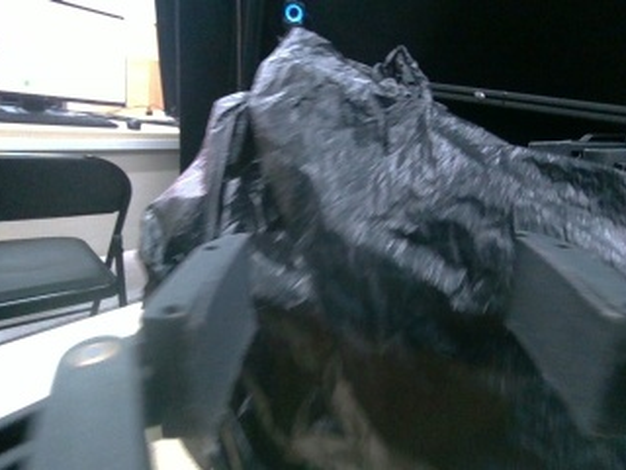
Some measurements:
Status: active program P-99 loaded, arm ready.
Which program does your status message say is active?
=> The active program is P-99.
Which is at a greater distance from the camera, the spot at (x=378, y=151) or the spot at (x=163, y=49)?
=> The spot at (x=163, y=49).
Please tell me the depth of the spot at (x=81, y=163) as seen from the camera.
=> 104.5 cm.
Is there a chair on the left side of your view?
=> Yes, there is a dark chair on the left.
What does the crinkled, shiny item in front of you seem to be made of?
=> Thin black plastic
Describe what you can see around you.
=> Dark, crinkled sheeting fills much of the view between the gripper's fingers, with a pale surface below. On the left, a folding chair stands near a desk with a bright monitor on it. The background behind the sheeting is mostly black, with a glowing blue ring near the top.
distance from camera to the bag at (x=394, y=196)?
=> 12.8 cm.
